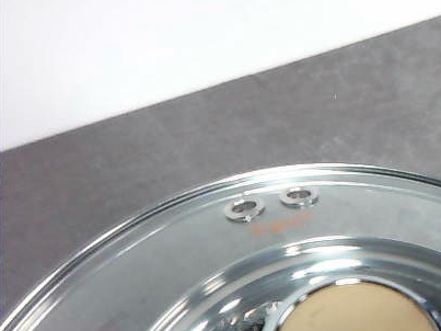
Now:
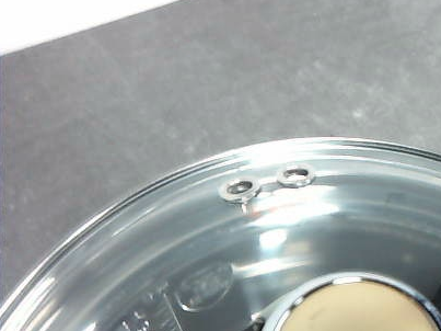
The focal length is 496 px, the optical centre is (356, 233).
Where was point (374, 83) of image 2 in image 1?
[384, 156]
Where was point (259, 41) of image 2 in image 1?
[289, 119]
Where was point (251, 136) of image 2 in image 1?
hidden
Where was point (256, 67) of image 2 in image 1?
[286, 141]
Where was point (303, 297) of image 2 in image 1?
moved
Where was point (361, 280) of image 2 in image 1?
moved
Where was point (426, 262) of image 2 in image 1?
hidden
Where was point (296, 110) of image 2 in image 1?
hidden
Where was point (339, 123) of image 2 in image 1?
hidden
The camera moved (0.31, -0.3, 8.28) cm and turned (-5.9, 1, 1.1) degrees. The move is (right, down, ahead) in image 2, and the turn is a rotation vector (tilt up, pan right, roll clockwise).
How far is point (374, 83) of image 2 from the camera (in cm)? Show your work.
Match in image 1: (384, 156)
Lens distortion: small
With the camera's turn undone = (384, 156) rotated by (5.9, -1, -1.1) degrees = (374, 102)
Disparity in y = 102 − 83 = 19 px
Pixels from centre = 102 − 233 = -131 px
Depth = (focal length × move down − pixels from centre × move ahead) ÷ disparity = (496 × (-0.3) − (-131) × 8.28) ÷ 19 = (-148.8 − (-1084.68)) ÷ 19 = 935.88 ÷ 19 = 49.3 cm
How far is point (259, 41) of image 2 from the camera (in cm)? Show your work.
Match in image 1: (289, 119)
Lens distortion: small
With the camera's turn undone = (289, 119) rotated by (5.9, -1, -1.1) degrees = (275, 65)
Disparity in y = 65 − 41 = 24 px
Pixels from centre = 65 − 233 = -168 px
Depth = (focal length × move down − pixels from centre × move ahead) ÷ disparity = (496 × (-0.3) − (-168) × 8.28) ÷ 24 = (-148.8 − (-1391.04)) ÷ 24 = 1242.24 ÷ 24 = 51.8 cm
